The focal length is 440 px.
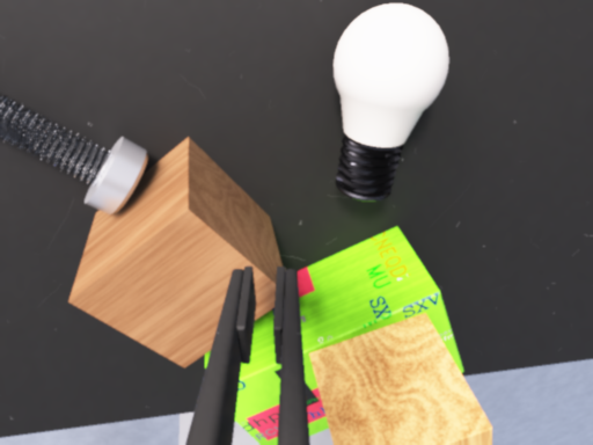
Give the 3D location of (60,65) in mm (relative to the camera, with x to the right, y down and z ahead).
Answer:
(-89, -59, 165)

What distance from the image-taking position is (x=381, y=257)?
230 millimetres

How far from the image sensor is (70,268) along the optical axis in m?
0.218

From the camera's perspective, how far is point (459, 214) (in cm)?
24.8

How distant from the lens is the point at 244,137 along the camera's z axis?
196 mm

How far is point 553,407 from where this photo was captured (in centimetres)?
240.1

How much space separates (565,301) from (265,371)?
0.767 ft

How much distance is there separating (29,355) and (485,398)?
2378 millimetres

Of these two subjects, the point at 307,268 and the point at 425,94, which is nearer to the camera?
the point at 425,94

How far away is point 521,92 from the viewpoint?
210 millimetres

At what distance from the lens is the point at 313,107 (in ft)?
0.637

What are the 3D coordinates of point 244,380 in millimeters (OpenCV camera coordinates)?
(-25, 75, 209)

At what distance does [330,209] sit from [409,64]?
0.310 feet

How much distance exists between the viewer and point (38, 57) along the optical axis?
162mm

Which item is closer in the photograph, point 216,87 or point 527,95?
point 216,87

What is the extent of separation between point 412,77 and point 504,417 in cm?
269.1

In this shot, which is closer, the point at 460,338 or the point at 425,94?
the point at 425,94
